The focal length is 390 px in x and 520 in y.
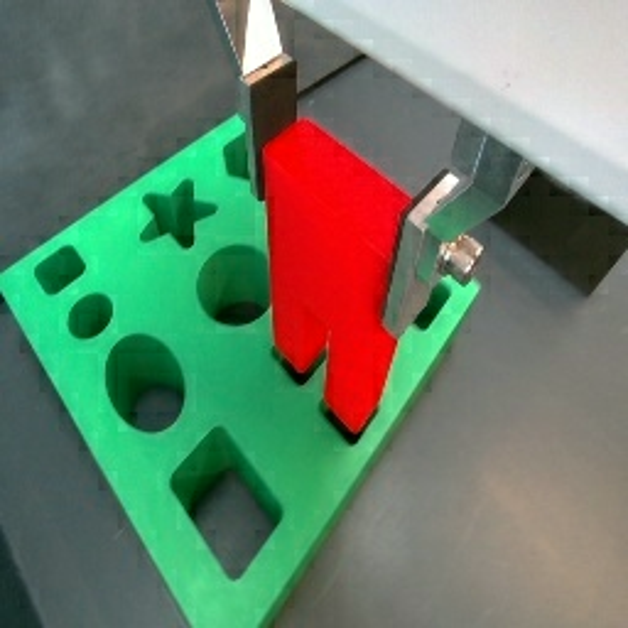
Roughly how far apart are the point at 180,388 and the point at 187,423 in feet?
0.197

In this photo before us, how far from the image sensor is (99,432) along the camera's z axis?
204mm

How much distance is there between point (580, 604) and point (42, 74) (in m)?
0.465

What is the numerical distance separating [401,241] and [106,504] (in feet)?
0.726

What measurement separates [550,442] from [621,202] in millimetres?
259

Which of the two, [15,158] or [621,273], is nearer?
[15,158]

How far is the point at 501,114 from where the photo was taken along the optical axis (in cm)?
6.4

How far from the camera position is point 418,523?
241mm

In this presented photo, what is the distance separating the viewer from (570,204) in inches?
12.30

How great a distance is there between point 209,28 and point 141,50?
71 mm

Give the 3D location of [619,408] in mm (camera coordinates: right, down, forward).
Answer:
(235, 52, 286)

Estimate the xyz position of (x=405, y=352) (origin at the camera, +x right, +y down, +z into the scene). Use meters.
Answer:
(0.062, 0.016, 0.238)

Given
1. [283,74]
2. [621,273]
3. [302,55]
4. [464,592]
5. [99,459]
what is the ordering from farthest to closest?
1. [302,55]
2. [621,273]
3. [464,592]
4. [99,459]
5. [283,74]

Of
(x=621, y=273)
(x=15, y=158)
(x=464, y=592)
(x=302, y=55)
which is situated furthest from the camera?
(x=302, y=55)

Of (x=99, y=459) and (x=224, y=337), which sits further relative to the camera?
(x=224, y=337)

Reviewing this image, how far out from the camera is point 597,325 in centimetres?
32.0

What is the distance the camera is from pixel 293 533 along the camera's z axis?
18.7 centimetres

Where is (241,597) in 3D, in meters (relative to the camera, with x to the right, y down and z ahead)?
(-0.030, 0.096, 0.174)

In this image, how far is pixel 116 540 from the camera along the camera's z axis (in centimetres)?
22.5

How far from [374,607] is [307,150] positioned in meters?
0.191

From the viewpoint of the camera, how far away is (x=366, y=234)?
5.02 inches

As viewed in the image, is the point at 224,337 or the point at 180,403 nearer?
the point at 224,337

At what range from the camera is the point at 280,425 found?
8.34 inches
